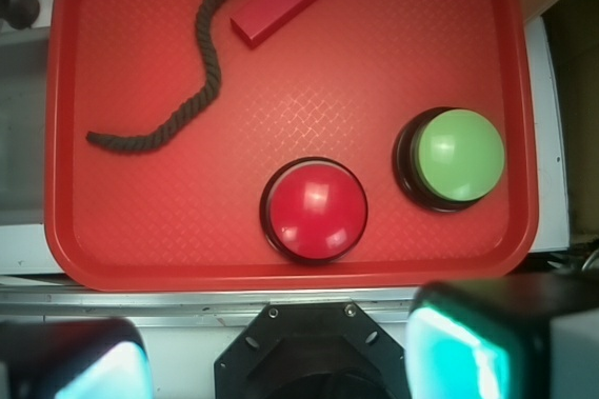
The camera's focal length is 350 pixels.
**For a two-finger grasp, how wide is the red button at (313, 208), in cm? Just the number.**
8.3

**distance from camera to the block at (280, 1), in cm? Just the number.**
29.0

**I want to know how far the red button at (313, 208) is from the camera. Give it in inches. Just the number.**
10.4

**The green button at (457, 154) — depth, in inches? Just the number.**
10.3

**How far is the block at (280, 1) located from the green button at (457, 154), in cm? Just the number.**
19.4

